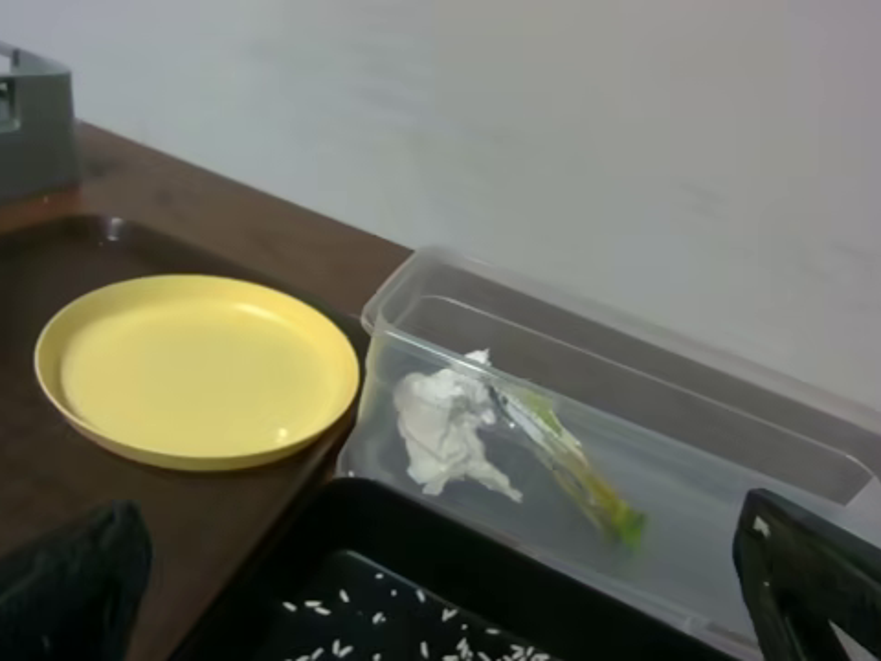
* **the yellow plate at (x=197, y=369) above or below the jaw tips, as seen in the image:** above
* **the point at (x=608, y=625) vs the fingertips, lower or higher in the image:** lower
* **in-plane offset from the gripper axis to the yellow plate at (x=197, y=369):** left by 14.7 cm, down by 10.7 cm
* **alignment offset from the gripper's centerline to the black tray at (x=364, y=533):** left by 3.3 cm, down by 13.9 cm
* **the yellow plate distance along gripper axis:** 25.5 cm
